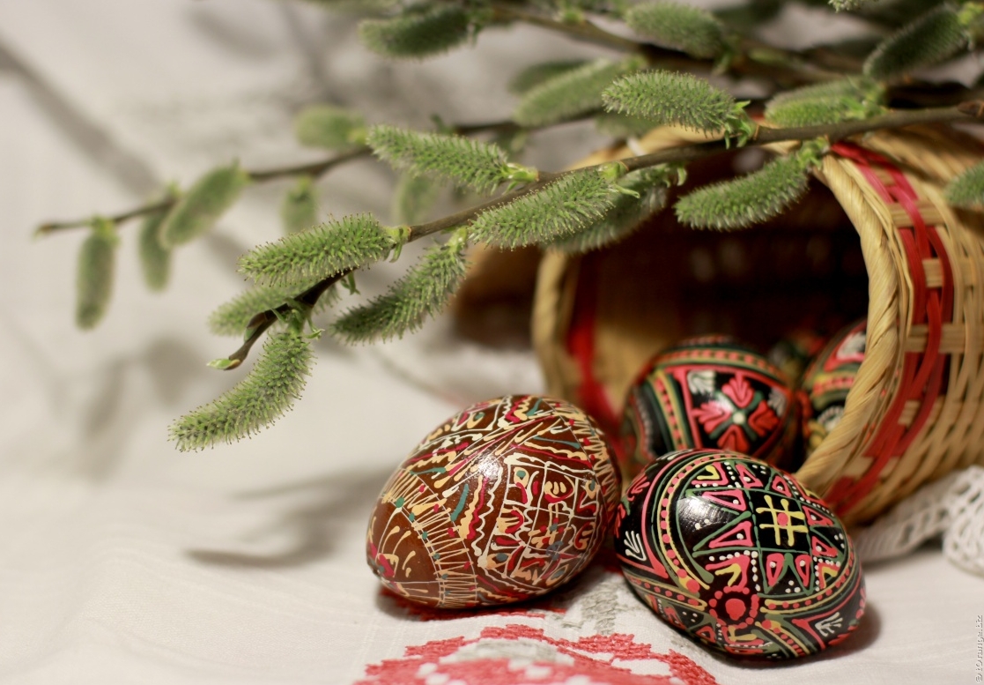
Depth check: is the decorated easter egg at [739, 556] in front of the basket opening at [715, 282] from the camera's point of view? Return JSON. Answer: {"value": true}
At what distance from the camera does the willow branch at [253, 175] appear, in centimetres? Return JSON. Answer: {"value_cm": 34.6}
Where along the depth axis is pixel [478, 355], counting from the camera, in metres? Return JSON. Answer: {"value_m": 0.396}
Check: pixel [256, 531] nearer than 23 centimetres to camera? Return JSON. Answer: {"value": false}
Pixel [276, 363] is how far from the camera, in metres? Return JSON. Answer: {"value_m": 0.252}
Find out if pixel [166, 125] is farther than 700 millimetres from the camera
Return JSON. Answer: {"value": false}
